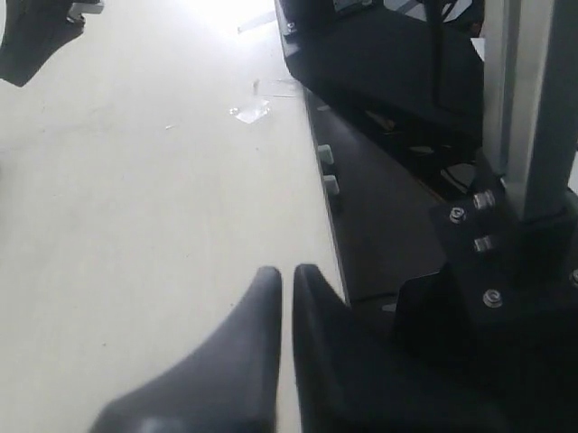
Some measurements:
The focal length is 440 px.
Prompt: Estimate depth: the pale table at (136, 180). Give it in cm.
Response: ~38.3 cm

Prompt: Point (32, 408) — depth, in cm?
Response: ~29.3 cm

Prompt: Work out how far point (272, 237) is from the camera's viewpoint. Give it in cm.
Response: ~30.6 cm

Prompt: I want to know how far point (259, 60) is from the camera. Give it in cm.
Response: ~41.9 cm

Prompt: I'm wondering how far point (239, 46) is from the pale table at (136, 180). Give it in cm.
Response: ~16.9 cm

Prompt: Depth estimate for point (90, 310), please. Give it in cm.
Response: ~32.2 cm

